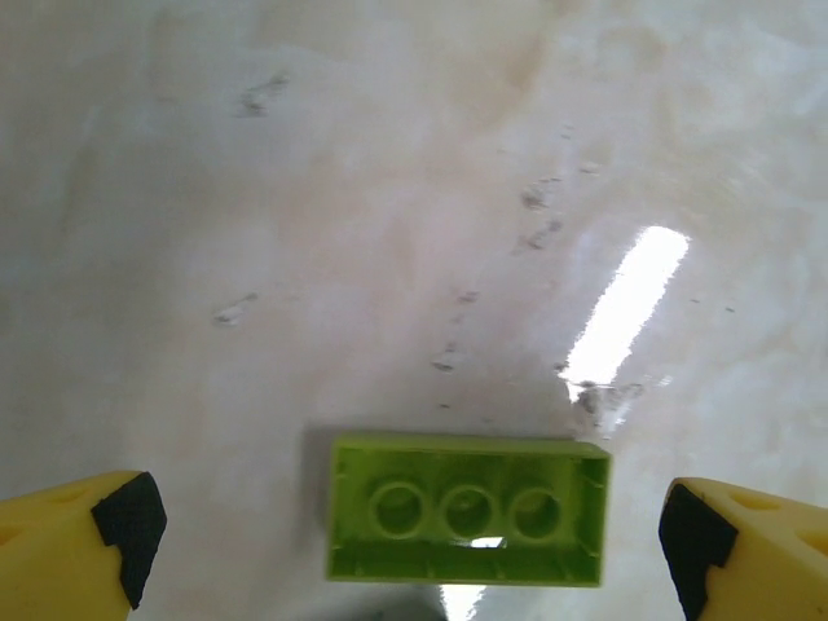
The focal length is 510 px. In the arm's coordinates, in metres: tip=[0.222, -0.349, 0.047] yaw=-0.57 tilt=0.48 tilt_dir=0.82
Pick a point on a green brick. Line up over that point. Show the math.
Green brick: at (418, 501)
Where the gripper would land: (399, 463)
Gap right in the image ≈ 0.005 m
Gap up in the image ≈ -0.010 m
Image right, in the arm's axes = (cos(yaw), sin(yaw)) = (cos(-0.57), sin(-0.57)) = (0.842, -0.540)
Image up, in the arm's axes = (-sin(yaw), cos(yaw)) = (0.540, 0.842)
Move = gap right · image right + gap up · image up = 0.005 · (0.842, -0.540) + (-0.010) · (0.540, 0.842) = (-0.001, -0.011) m
New position = tip + move = (0.222, -0.349) + (-0.001, -0.011) = (0.221, -0.360) m
Distance to move = √((-0.001)² + (-0.011)²) = 0.011 m
Lined up before the move (within 0.02 m)? 0.011 < 0.02, so yes
